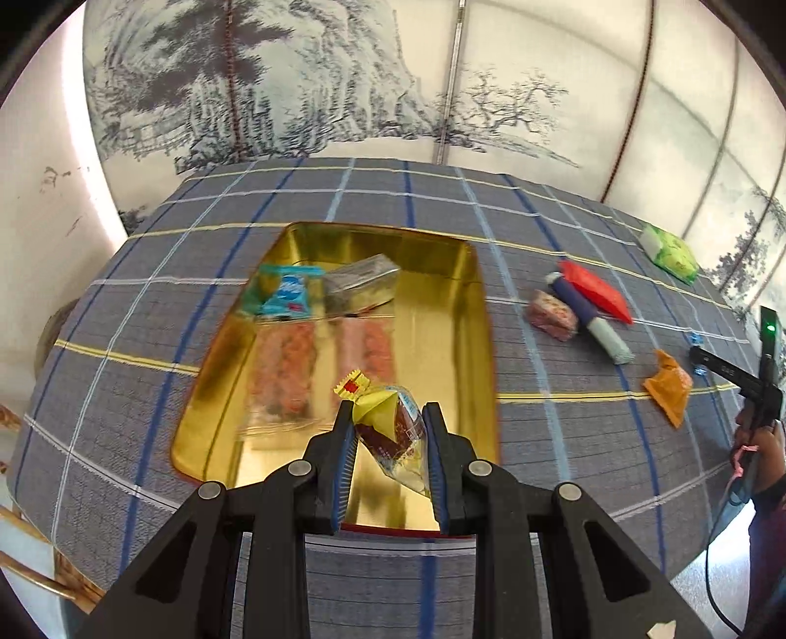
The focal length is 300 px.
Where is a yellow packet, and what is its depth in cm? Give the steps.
Position in the image: (386, 416)
Edges: (366, 447), (421, 416)
Apparent span = sqrt((421 - 366)**2 + (447 - 416)**2) = 63 px
Physical span ~ 2.4 cm
Depth = focal length * physical span / apparent span = 300 * 2.4 / 63 = 11.4 cm
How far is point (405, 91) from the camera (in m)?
0.508
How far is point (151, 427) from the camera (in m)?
0.172
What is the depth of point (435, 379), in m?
0.227
